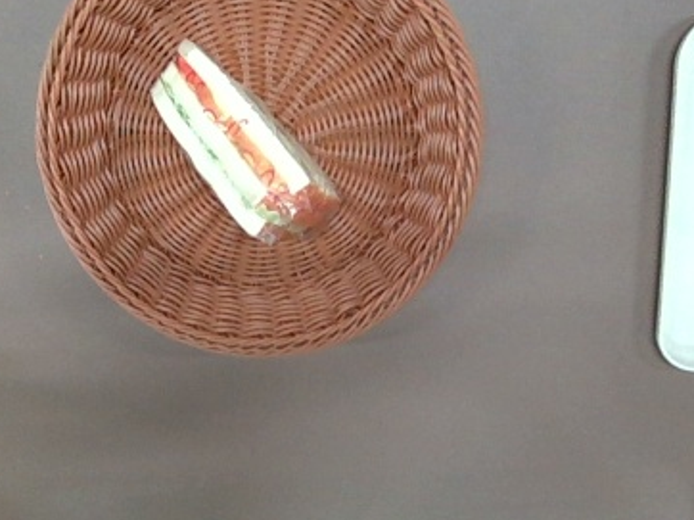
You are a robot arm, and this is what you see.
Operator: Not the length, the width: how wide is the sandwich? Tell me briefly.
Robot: Somewhere near 54 millimetres.
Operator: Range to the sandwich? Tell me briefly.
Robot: Close to 445 millimetres.
